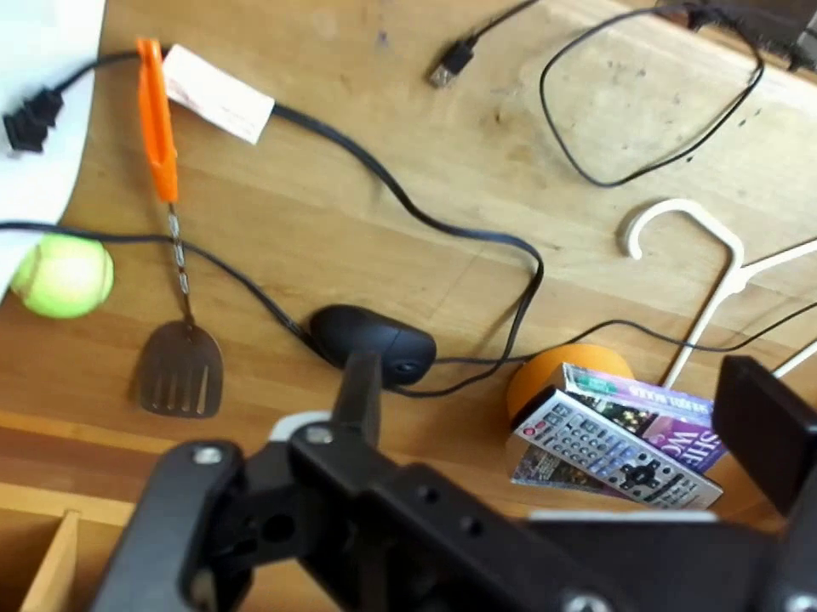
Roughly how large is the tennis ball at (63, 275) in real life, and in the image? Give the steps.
True span ≈ 5.9 cm
Opposite edges: (55, 319), (71, 237)
Span in the image = √((71 − 55)² + (319 − 237)²) = 84 px
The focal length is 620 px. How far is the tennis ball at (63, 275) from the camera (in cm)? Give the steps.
Distance = focal length × true span / span in the image = 620 × 5.9 / 84 = 43.5 cm
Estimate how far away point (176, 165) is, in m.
0.431
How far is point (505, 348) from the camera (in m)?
0.525
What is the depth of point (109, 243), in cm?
46.0
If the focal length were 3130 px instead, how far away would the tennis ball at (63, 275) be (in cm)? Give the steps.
Distance = focal length × true span / span in the image = 3130 × 5.9 / 84 = 219.8 cm
